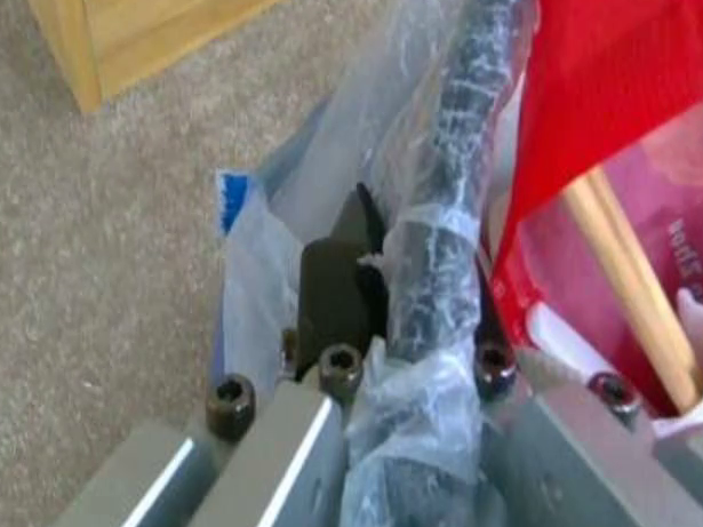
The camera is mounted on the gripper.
Distance, the surface at (165, 7) to the surface at (214, 64)?
Answer:
6 cm
Which is closest to the camera between the surface at (196, 295) and the surface at (13, 442)?
Answer:
The surface at (13, 442)
the depth at the surface at (314, 406)?
Answer:
9 cm
Find the distance between the surface at (214, 64) and the camera.
Answer:
45 cm
what depth is the surface at (165, 7) at
Answer:
39 cm
What's the camera depth reading for the surface at (273, 124)?
Answer:
45 cm
Estimate how far from the lens the surface at (85, 70) is.
Answer:
37 cm
